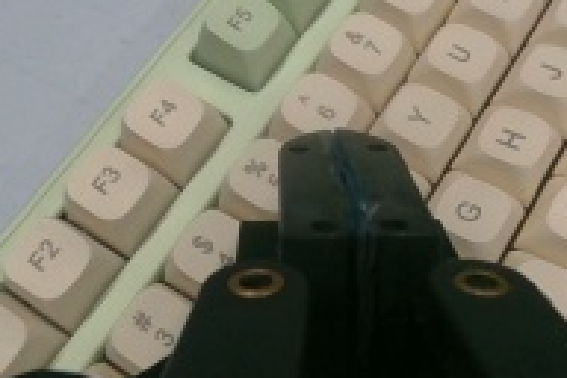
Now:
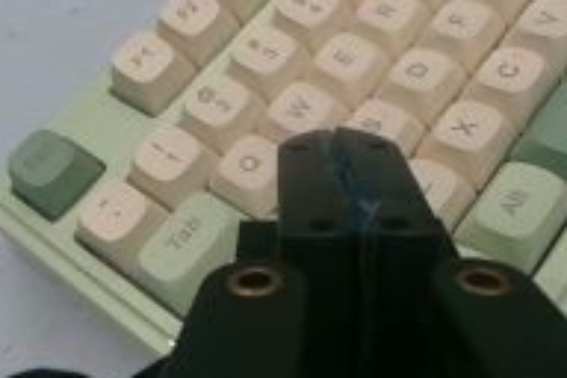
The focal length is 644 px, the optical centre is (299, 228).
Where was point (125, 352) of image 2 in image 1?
out of view
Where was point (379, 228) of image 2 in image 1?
on the gripper
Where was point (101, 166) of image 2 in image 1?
out of view
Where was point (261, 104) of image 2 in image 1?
out of view
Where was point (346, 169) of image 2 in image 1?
on the gripper
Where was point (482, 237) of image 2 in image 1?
out of view
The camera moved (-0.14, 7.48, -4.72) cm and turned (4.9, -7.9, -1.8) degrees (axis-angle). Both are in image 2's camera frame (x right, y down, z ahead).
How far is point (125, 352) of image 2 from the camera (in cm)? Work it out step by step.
Same point in image 1: out of view, so can't triangulate
Depth ≈ 17.0 cm
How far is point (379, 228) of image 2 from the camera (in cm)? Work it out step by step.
Same point in image 1: it moves with the camera, so can't triangulate
Depth ≈ 8.6 cm
